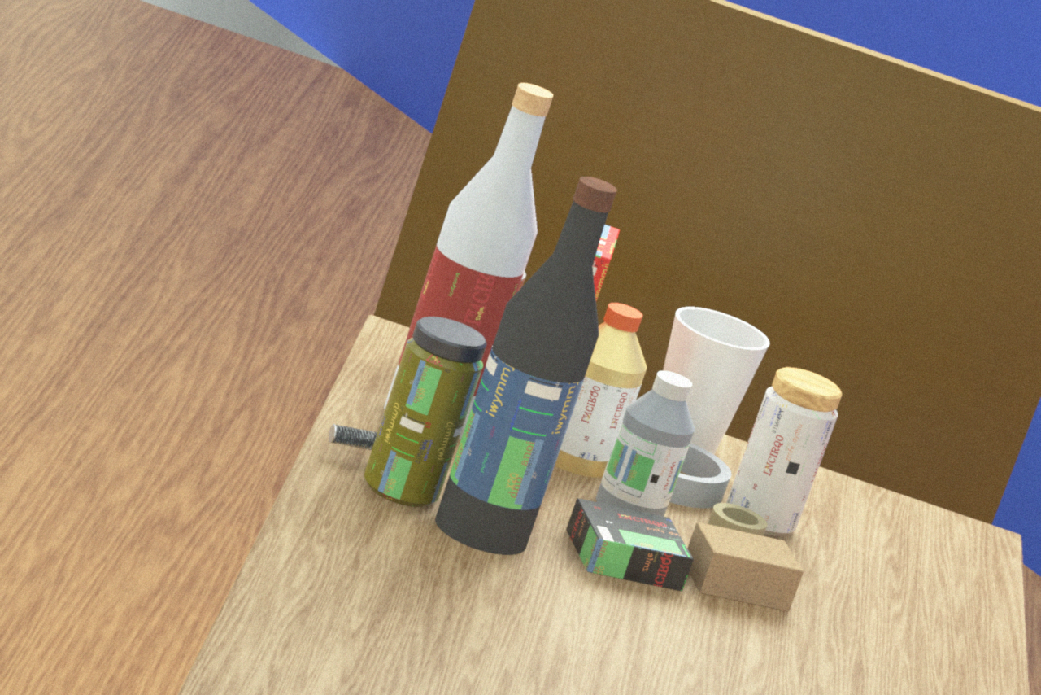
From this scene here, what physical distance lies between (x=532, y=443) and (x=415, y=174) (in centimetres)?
433.1

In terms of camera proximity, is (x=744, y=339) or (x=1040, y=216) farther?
(x=1040, y=216)

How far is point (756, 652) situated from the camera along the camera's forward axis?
117.07 inches

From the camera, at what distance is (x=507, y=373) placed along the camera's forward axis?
2.951m

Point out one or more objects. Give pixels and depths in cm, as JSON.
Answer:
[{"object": "jar", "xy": [786, 448], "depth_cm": 319.4}, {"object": "box", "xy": [629, 544], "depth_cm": 301.7}]

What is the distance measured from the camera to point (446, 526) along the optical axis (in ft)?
9.842

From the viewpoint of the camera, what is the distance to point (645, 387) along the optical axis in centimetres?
374.0

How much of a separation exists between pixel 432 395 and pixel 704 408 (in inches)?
15.83

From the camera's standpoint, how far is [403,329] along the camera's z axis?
11.241 ft

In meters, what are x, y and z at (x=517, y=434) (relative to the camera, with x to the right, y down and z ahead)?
(-0.002, 0.068, 2.959)

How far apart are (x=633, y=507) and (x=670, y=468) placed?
4.5 centimetres

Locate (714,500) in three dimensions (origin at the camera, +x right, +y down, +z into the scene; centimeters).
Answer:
(16.4, 12.9, 324.3)

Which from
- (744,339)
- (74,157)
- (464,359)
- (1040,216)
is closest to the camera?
(464,359)

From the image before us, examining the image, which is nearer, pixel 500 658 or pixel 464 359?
pixel 500 658

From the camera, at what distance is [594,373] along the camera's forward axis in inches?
125.63

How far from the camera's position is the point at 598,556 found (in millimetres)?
3015

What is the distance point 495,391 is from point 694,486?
32.3 centimetres

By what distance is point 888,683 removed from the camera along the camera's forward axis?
300.0 centimetres
